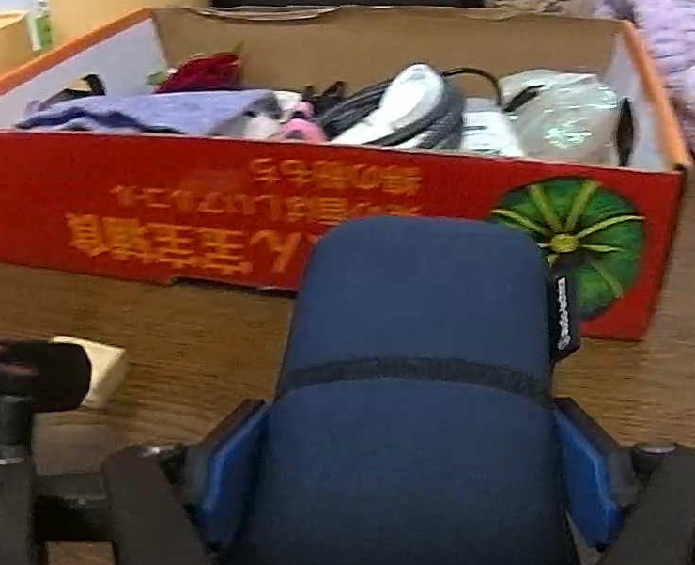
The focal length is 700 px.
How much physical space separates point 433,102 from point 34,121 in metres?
0.176

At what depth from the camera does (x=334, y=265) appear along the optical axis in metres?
0.146

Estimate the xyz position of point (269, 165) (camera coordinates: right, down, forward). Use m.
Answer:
(-0.028, -0.040, 0.241)

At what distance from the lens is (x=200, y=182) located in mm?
253

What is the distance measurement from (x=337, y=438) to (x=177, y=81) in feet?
1.207

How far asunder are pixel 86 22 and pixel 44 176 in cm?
28.8

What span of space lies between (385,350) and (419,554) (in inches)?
1.55

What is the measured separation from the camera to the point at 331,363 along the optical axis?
0.127 metres

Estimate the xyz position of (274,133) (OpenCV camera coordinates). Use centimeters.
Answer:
(-3.6, -7.2, 33.5)

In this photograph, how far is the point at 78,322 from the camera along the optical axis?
274 millimetres

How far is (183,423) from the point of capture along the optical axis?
0.226 m

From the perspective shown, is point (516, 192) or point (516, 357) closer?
point (516, 357)

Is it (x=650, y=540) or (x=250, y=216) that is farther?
(x=250, y=216)

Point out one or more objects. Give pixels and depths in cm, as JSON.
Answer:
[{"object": "navy pouch", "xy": [418, 388], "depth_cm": 11.8}, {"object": "red cardboard box", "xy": [221, 219], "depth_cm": 26.1}]

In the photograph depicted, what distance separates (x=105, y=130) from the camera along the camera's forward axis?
277 mm

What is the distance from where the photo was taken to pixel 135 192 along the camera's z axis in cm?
26.5

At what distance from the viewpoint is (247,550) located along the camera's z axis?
0.106 m

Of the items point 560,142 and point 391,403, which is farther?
point 560,142
